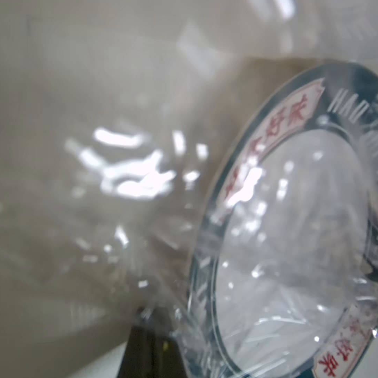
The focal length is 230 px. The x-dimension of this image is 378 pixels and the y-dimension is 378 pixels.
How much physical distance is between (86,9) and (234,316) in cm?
12.7

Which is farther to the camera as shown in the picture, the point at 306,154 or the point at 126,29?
the point at 306,154

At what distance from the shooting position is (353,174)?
0.467ft

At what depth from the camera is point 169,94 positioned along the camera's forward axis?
0.067 meters

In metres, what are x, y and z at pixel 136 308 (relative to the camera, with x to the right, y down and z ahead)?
(-0.021, 0.043, 0.088)

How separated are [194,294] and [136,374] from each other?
0.140ft

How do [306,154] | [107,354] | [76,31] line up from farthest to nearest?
[306,154]
[107,354]
[76,31]

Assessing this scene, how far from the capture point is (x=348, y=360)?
0.176 meters

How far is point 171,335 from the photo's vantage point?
0.253 ft

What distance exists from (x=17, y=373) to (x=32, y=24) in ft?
0.329

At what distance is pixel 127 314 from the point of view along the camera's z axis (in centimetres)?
8.7

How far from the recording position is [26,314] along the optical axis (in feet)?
0.227

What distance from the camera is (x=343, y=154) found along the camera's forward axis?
0.428 ft

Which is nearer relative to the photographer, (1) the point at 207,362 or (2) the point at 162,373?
(2) the point at 162,373

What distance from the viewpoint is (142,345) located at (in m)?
0.070

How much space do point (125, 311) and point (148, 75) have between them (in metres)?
0.078

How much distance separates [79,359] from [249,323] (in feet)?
0.270

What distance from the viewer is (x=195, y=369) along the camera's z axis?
4.28 inches

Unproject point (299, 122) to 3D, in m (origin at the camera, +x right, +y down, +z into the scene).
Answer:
(0.043, -0.025, 0.102)

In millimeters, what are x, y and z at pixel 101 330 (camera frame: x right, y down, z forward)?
(-34, 50, 84)

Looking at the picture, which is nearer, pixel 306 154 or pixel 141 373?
pixel 141 373

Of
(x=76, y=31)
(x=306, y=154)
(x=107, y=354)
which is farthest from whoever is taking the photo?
(x=306, y=154)
